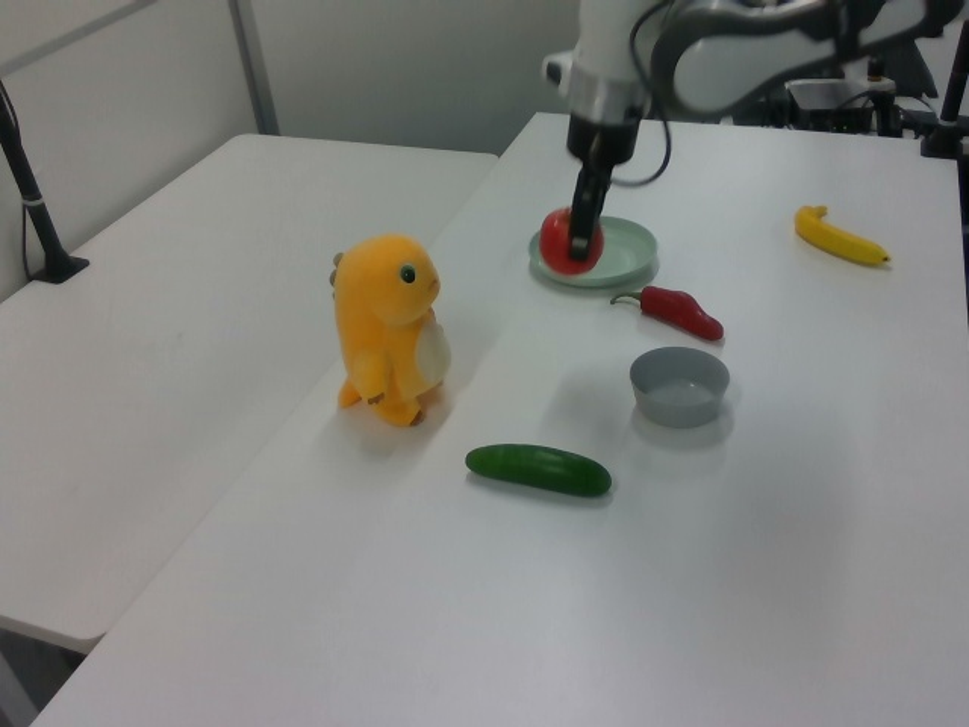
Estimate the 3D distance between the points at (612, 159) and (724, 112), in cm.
16.9
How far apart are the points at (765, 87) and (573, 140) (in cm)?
23.2
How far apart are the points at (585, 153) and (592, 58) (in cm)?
10.6
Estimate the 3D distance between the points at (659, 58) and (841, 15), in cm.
15.2
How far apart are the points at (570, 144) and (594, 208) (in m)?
0.07
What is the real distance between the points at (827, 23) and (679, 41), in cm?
12.2
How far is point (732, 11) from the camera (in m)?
0.81
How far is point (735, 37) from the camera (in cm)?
78.9
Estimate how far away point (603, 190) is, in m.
1.02
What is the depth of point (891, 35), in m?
0.78
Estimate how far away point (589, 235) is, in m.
1.02
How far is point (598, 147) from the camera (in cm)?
97.3
